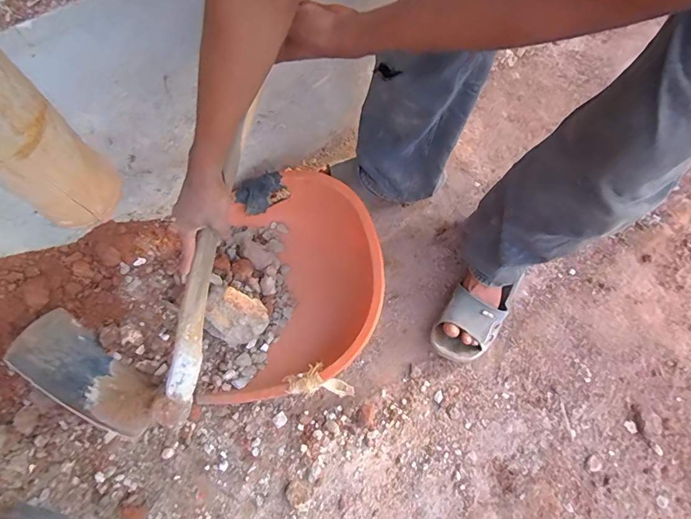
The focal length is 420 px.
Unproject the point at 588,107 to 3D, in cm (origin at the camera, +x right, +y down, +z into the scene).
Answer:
(29.8, -18.7, 52.3)

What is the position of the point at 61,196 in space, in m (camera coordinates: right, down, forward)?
(-0.212, -0.047, 0.313)

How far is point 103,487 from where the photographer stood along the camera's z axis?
74.6 cm

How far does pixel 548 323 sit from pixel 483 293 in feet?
0.502

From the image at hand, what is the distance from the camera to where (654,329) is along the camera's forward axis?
819mm

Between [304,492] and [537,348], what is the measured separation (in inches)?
19.92

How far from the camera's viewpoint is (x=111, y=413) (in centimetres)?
63.2

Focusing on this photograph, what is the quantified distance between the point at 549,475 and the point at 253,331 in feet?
1.908

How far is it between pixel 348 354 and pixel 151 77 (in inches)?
20.24

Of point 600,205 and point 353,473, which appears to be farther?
point 353,473

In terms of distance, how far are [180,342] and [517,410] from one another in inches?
23.81

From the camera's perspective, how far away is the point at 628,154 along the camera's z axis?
0.444 metres

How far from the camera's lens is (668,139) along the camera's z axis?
0.415 metres

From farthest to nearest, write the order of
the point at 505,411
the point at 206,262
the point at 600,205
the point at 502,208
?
the point at 505,411 > the point at 502,208 > the point at 206,262 > the point at 600,205

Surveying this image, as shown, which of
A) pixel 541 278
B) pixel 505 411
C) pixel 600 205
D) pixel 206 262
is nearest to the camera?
pixel 600 205

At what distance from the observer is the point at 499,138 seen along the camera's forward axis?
968 millimetres

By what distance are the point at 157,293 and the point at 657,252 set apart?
1.005m

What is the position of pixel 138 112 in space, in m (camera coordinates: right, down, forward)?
(-0.314, -0.223, 0.638)

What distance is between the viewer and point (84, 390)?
2.102 feet

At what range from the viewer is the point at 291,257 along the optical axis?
88.7cm

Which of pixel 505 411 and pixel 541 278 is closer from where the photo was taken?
pixel 505 411

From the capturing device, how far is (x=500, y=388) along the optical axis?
2.606 feet

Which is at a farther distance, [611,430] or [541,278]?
[541,278]
